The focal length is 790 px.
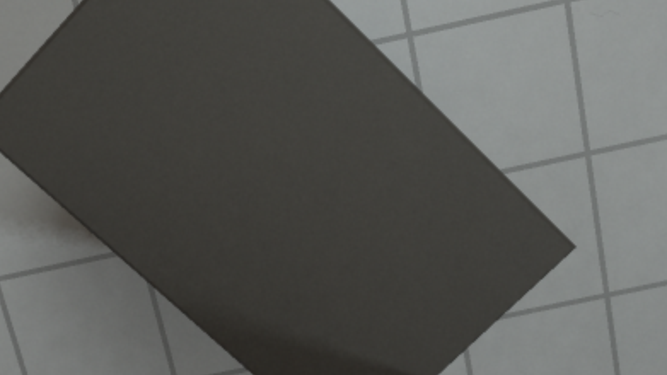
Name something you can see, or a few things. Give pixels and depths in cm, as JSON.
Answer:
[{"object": "box", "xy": [272, 171], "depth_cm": 12.3}]

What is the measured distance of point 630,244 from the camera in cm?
23.5

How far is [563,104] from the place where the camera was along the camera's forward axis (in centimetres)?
22.4

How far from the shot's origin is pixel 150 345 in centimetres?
23.0

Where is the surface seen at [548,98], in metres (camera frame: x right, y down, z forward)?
(0.059, -0.025, 0.223)

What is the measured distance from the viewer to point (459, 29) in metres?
0.217

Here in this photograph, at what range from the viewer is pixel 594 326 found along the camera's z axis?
24.0 cm

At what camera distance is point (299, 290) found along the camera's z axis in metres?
0.128

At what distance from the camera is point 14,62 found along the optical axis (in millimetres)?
208

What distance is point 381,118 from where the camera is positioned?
0.123 metres
